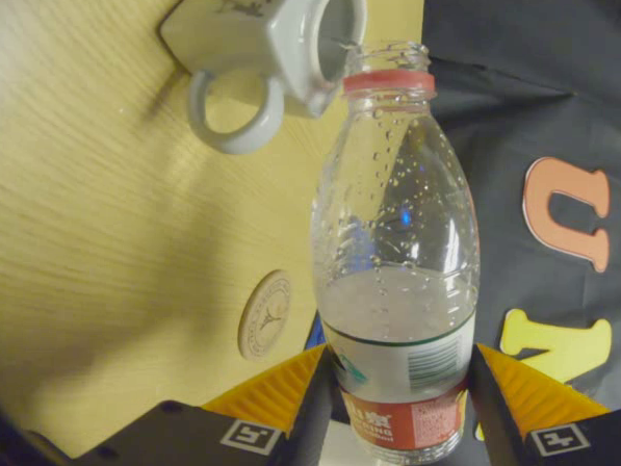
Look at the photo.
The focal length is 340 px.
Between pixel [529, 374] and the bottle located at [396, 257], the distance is 0.073 m.
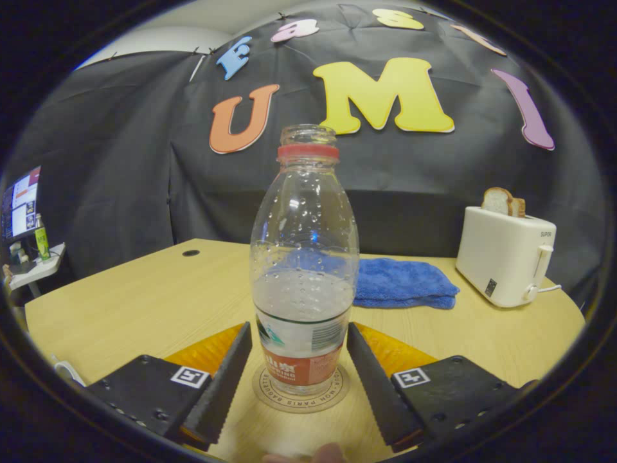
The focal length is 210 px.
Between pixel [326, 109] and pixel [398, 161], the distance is 0.257 m.
